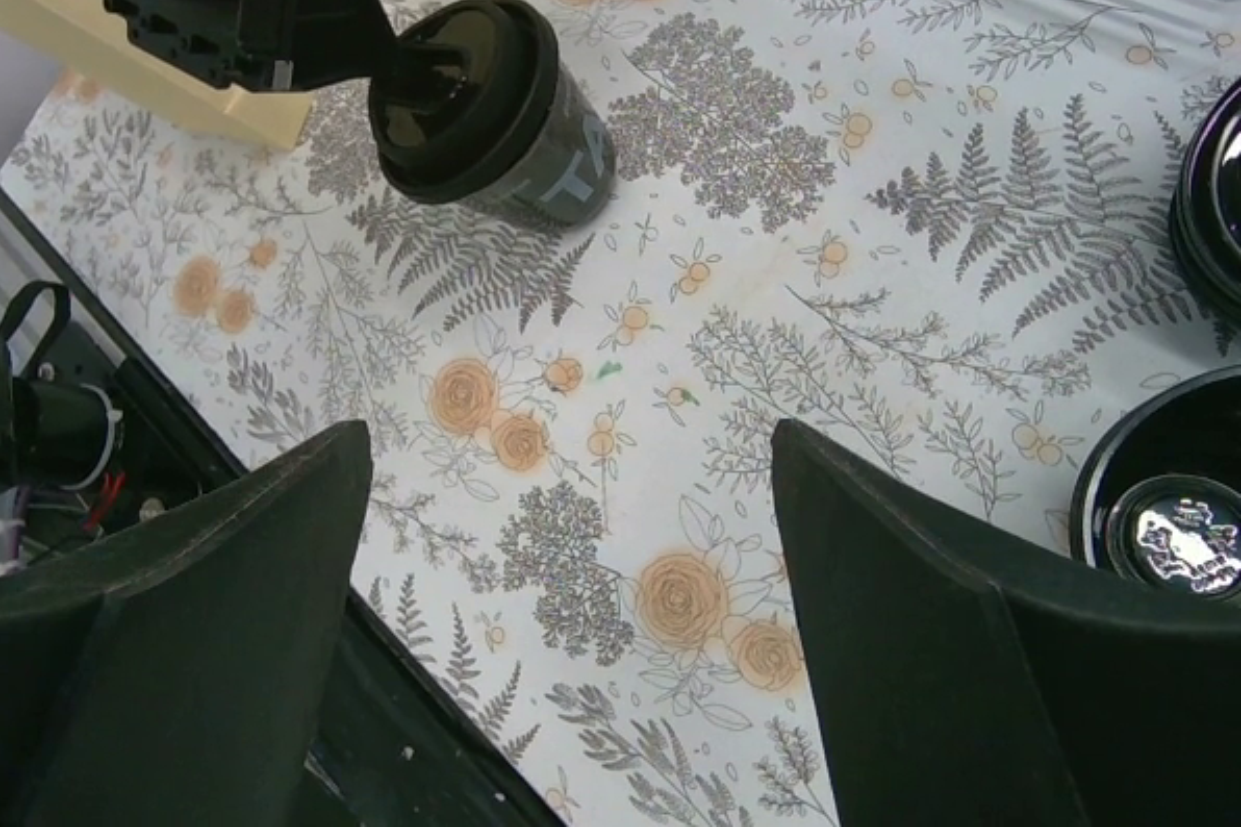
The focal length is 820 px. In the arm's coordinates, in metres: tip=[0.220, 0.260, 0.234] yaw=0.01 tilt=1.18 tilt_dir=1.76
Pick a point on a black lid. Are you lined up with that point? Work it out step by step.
Black lid: pixel (461, 109)
Where the gripper would land if it went straight down: (789, 510)
Gap right in the picture ≈ -0.097 m
Gap up in the picture ≈ 0.150 m
Picture right, in the arm's axes = (cos(yaw), sin(yaw)) = (cos(0.01), sin(0.01)) = (1.000, 0.010)
Picture up, in the arm's axes = (-sin(yaw), cos(yaw)) = (-0.010, 1.000)
Move = gap right × picture right + gap up × picture up = -0.097 × (1.000, 0.010) + 0.150 × (-0.010, 1.000) = (-0.099, 0.149) m
Target = tip + move = (0.220, 0.260) + (-0.099, 0.149) = (0.121, 0.409) m
Distance to move = √((-0.099)² + 0.149²) = 0.179 m
Lined up (within 0.02 m)? 0.179 ≥ 0.02, so no
